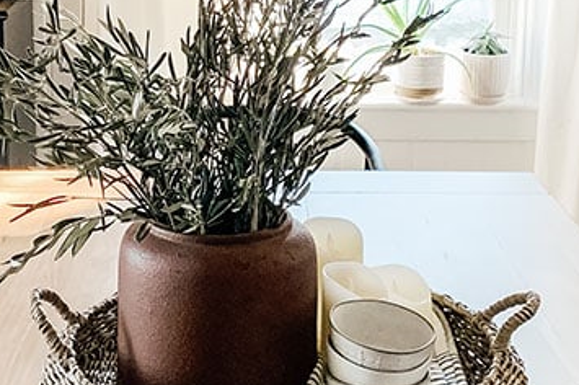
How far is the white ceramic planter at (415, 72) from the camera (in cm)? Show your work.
Edges: (392, 76), (445, 76)
True size ≈ 15.0 cm
Apparent size = 445 - 392 = 53 px
Focal length ≈ 1280 px
Depth = focal length × true size / apparent size = 1280 × 15.0 / 53 = 362.3 cm
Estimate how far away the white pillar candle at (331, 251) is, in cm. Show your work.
Edges: (307, 219), (319, 352)
True size ≈ 15.9 cm
Apparent size = √((319 - 307)² + (352 - 219)²) = 134 px
Depth = focal length × true size / apparent size = 1280 × 15.9 / 134 = 151.9 cm
